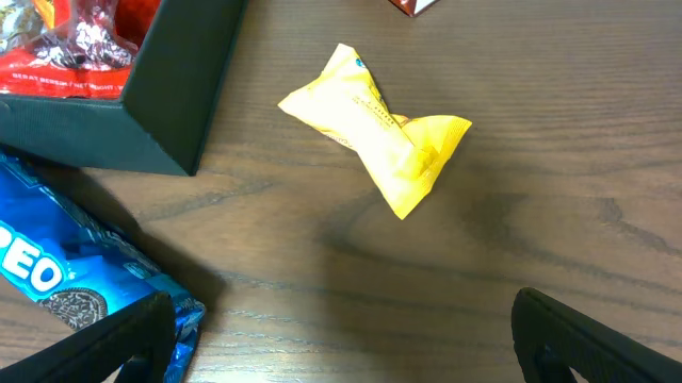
**Which half, bottom or top, does the blue Oreo packet seen at (71, 265) occupy after the frame is given a three-quarter turn clockwise?**
bottom

**If the yellow wrapper seen at (403, 147) rolls and bumps the blue Oreo packet seen at (71, 265), does the blue Oreo packet seen at (71, 265) get pushed right or left as the camera sees it?**
left

